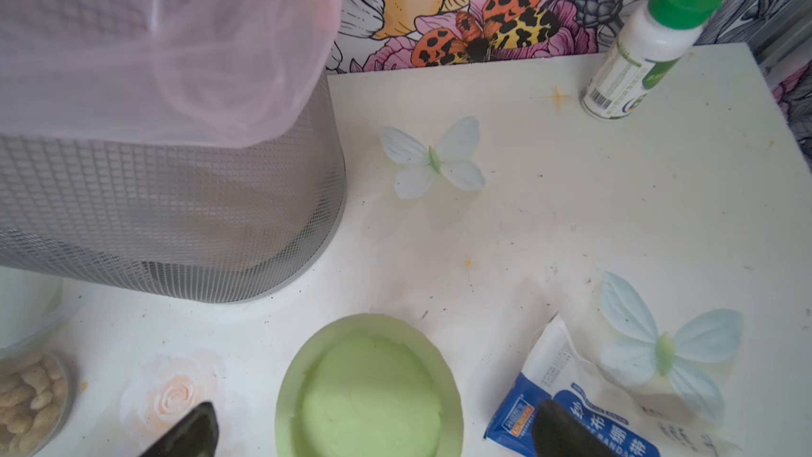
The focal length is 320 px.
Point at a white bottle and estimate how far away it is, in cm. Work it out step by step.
Position in the image: (660, 33)
Endpoints: (626, 22), (673, 64)
Span in pixels = √((673 - 626)² + (64 - 22)²) = 63 px
Physical span ≈ 4.8 cm
Distance from the camera = focal length · physical span / span in pixels = 320 · 4.8 / 63 = 24.4 cm
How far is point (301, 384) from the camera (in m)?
0.140
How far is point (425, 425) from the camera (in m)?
0.133
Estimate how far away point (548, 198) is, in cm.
29.7
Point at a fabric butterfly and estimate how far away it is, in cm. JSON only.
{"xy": [514, 23], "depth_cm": 33.7}
